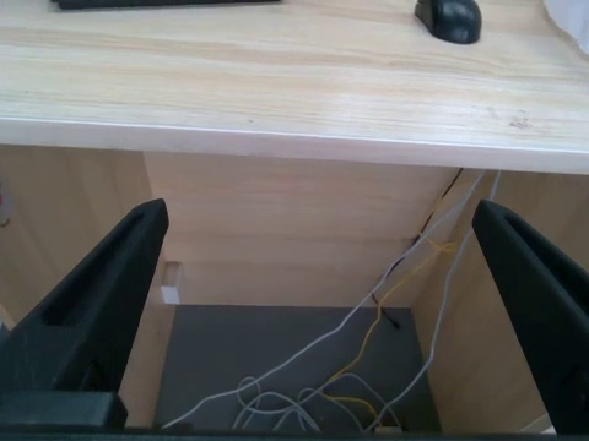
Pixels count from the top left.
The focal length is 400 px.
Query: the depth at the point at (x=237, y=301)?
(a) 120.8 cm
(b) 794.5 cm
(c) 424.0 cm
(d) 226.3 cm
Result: a
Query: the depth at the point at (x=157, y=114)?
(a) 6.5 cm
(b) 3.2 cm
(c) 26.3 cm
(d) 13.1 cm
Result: c
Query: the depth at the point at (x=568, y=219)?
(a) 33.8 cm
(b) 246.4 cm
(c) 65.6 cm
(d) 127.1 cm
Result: c
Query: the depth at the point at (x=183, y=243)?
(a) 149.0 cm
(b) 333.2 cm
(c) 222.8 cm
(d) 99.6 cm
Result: d
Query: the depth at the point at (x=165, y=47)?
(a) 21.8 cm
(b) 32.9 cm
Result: b
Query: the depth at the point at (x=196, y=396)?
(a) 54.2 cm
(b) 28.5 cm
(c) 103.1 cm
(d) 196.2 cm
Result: c
